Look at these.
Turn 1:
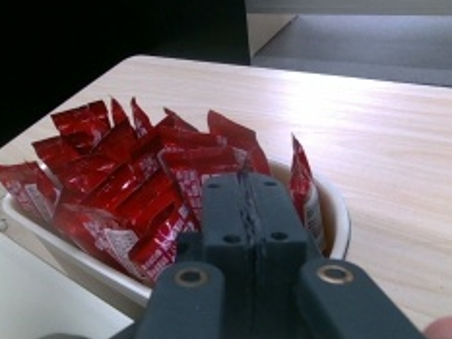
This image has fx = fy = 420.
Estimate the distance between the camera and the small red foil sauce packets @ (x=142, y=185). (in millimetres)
164 millimetres

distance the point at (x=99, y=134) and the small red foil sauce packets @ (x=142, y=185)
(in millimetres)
55 millimetres

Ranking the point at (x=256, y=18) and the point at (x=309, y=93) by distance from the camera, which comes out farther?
the point at (x=256, y=18)

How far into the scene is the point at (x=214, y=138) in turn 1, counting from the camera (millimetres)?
165 millimetres

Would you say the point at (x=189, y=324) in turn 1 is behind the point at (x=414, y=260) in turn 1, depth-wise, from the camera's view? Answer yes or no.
no

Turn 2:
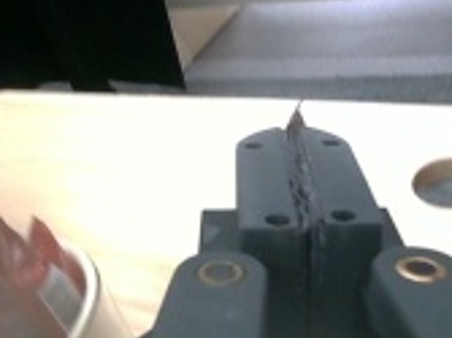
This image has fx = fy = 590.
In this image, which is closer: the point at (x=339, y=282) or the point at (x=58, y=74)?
the point at (x=339, y=282)

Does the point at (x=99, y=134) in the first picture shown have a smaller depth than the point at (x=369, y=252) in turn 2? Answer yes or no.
no

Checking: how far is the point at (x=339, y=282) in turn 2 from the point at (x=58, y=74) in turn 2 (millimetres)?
1973 millimetres

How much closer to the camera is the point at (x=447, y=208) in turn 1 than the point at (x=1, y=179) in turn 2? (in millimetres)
243 millimetres

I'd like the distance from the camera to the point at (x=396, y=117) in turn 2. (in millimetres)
457 millimetres

